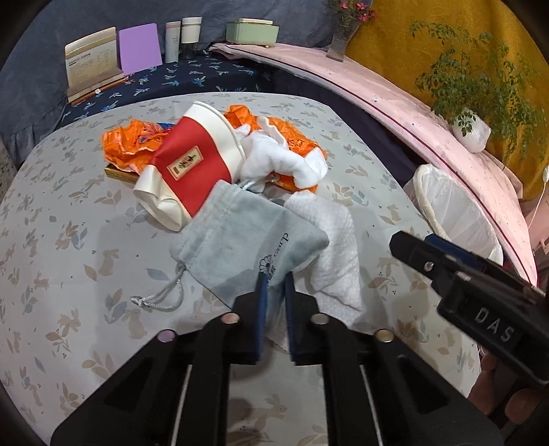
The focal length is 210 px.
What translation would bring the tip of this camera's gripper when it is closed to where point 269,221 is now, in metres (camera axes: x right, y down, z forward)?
(-0.004, -0.036, 0.006)

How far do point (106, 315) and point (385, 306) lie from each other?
0.725ft

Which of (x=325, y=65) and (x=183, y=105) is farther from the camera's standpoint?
(x=325, y=65)

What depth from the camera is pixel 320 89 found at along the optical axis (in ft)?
1.881

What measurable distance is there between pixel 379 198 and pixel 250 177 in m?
0.155

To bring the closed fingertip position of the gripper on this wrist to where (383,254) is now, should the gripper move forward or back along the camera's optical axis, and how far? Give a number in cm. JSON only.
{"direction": "forward", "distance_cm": 5.0}

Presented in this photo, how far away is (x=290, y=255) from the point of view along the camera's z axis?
0.125 metres

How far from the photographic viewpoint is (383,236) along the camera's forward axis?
0.192 metres

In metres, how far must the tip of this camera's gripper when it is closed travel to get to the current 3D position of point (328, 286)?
0.044

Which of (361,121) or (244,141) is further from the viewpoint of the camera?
(361,121)

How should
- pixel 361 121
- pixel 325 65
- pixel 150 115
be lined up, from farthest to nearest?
pixel 325 65 > pixel 361 121 > pixel 150 115

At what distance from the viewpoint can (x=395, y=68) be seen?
73.3 centimetres

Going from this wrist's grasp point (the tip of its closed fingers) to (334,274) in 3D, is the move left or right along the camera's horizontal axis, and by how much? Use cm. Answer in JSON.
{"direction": "right", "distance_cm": 4.3}

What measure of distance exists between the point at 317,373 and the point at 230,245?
0.107 m

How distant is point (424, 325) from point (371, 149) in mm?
555

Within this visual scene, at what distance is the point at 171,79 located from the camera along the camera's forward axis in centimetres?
45.4

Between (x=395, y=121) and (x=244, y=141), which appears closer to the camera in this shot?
(x=244, y=141)

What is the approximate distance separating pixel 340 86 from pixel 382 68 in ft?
2.470

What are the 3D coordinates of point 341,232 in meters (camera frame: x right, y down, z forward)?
(0.045, 0.007, 0.140)

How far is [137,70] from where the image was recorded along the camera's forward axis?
0.487 metres

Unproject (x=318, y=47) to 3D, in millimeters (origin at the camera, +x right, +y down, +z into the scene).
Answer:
(256, -1039, 910)

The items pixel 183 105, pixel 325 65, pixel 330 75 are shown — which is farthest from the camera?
pixel 325 65

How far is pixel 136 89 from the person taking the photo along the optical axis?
1.292 ft

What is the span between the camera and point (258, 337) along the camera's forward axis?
71 mm

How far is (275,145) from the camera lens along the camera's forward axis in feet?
0.505

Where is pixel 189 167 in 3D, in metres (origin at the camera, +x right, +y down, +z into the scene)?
(-0.065, -0.042, 0.148)

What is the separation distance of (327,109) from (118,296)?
0.439m
